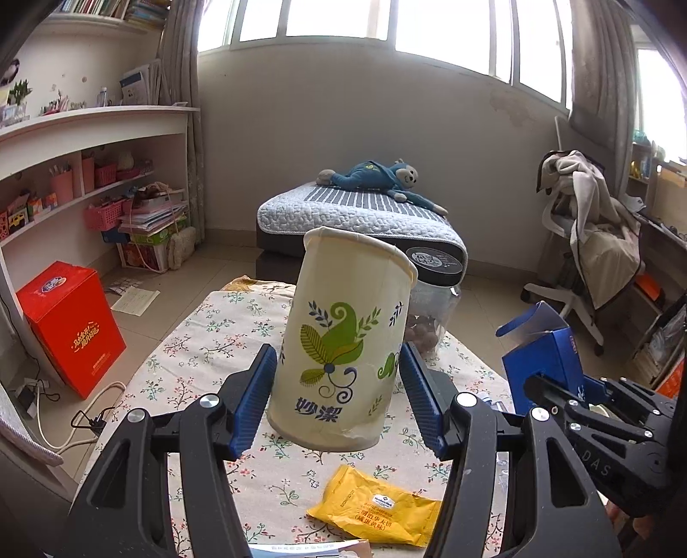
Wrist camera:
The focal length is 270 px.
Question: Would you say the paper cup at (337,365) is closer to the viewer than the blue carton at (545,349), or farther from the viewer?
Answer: closer

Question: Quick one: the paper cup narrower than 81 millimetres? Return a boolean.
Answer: true

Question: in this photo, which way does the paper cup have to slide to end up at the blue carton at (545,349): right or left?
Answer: right

